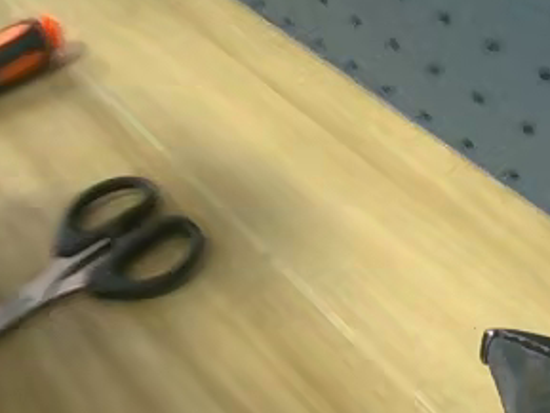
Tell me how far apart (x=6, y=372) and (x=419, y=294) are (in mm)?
167

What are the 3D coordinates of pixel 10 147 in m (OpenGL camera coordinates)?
(-0.133, 0.030, -0.371)

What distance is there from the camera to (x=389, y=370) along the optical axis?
283 mm

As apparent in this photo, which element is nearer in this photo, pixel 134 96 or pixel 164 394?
pixel 164 394

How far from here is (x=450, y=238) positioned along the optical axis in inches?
12.93

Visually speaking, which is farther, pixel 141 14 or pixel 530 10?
pixel 141 14

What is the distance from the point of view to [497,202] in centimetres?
34.3

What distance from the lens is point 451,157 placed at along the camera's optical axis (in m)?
0.363

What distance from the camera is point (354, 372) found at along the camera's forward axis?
0.282 meters

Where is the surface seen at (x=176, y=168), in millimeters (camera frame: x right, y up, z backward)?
(-47, 18, -359)

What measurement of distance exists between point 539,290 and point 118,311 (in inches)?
6.54

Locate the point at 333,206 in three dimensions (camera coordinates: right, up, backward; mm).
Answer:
(25, -1, -342)

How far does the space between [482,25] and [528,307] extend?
0.111 metres

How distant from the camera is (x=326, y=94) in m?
0.394

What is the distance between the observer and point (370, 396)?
0.275 metres

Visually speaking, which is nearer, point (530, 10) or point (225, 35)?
point (530, 10)

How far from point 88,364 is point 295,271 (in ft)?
0.307

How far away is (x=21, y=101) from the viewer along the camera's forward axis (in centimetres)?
39.5

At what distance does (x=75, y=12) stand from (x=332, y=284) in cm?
25.0

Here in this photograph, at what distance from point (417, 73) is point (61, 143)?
17.2 cm

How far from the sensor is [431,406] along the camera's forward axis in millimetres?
272
